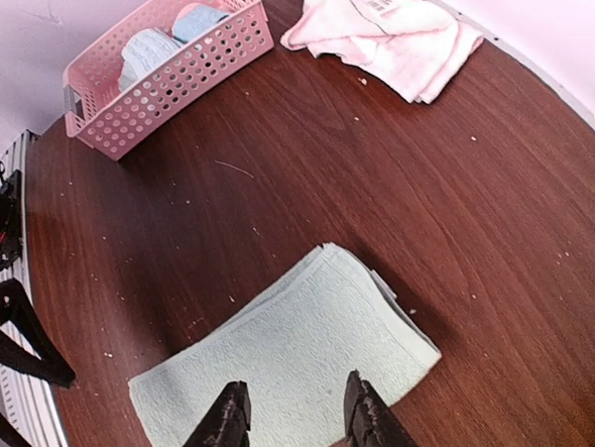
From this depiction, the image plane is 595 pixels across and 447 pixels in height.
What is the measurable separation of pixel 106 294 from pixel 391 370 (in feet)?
1.02

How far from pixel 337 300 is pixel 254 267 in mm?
86

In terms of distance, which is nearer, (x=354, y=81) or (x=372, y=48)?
(x=372, y=48)

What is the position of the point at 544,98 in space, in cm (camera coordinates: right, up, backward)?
(27.6, 13.7, -29.5)

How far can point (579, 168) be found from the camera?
10.22 inches

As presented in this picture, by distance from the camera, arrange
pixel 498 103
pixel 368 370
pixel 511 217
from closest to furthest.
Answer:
1. pixel 368 370
2. pixel 511 217
3. pixel 498 103

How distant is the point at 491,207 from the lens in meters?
0.27

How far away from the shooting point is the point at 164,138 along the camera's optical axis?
0.41 m

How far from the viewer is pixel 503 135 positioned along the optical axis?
29.4 centimetres

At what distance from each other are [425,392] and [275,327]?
0.440 ft

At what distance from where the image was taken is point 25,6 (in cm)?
37.3

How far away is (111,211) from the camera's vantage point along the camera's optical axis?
38.6cm

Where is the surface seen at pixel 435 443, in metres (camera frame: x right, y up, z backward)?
(0.109, -0.174, -0.217)

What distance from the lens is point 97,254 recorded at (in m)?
0.37

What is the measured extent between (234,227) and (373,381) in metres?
0.19

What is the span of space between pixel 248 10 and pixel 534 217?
377 millimetres

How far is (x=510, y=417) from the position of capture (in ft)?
0.68

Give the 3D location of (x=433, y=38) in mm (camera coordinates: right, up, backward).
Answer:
(161, 216, -341)

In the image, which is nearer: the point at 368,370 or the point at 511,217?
the point at 368,370

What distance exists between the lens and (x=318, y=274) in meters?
0.28

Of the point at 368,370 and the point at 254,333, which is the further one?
the point at 254,333

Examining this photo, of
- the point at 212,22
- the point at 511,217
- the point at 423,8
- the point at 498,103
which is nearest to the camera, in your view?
the point at 511,217

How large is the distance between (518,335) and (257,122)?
1.110 feet
